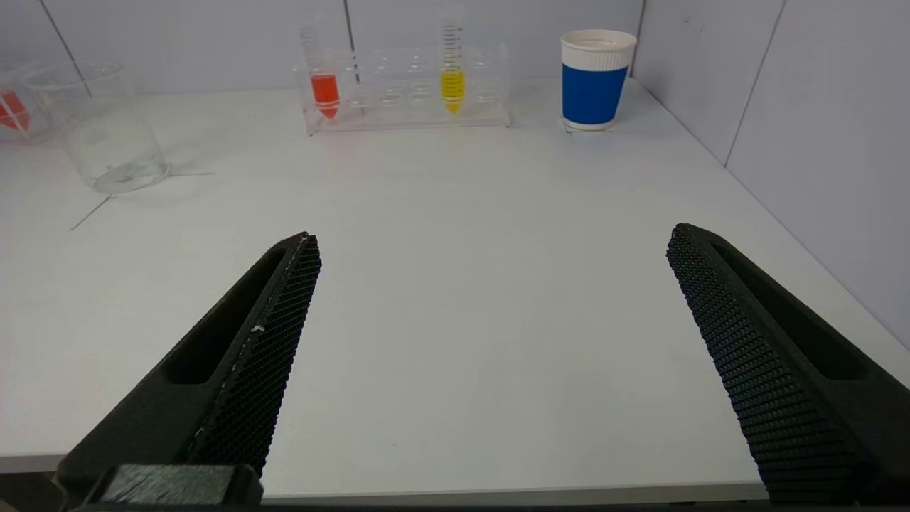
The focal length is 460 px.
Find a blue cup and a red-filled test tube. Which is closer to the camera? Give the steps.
Blue cup: at (598, 50), depth ≈ 45.5 cm
Red-filled test tube: at (323, 80), depth ≈ 51.4 cm
Depths: 45.5 < 51.4
Closer to the camera: blue cup
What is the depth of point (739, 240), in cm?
35.2
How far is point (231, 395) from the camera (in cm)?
7.5
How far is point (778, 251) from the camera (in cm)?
33.9
